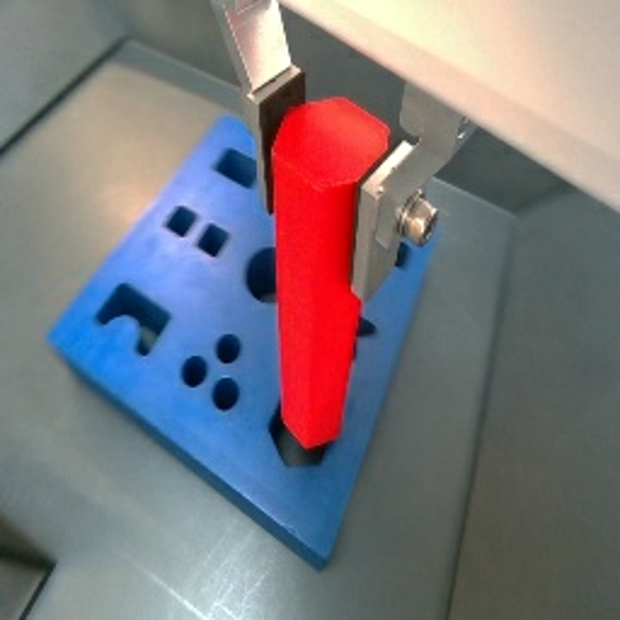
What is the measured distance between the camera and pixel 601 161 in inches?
2.58

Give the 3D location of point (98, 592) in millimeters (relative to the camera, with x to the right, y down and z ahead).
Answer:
(-137, 142, 250)

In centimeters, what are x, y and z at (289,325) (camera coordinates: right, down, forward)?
(-0.6, 0.5, 16.0)

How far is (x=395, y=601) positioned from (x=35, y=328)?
0.338 m

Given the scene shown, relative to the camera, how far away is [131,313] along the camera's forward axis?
0.317m

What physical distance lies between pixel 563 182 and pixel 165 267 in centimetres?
38.2

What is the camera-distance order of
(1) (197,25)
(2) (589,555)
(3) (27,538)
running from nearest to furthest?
(2) (589,555) → (3) (27,538) → (1) (197,25)

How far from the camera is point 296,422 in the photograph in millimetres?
203

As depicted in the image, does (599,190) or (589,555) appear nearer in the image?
(599,190)

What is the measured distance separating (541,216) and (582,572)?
263mm

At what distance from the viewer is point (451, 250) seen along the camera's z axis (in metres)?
0.390

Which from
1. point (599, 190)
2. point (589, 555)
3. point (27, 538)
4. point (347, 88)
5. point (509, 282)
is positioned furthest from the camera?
point (347, 88)

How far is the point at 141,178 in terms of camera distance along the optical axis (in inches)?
16.27

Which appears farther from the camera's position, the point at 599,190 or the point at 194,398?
the point at 194,398

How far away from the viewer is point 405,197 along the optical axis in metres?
0.105

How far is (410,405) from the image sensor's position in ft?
1.038

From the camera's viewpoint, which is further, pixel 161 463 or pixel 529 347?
pixel 529 347

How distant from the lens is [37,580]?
0.245 meters

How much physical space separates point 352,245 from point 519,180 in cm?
34.8

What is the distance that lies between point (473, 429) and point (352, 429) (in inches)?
4.83

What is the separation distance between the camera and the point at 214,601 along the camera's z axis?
25.1 centimetres

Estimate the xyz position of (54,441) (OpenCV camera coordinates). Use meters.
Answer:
(-0.192, 0.077, 0.290)

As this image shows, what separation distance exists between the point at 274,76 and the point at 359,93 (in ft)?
1.088
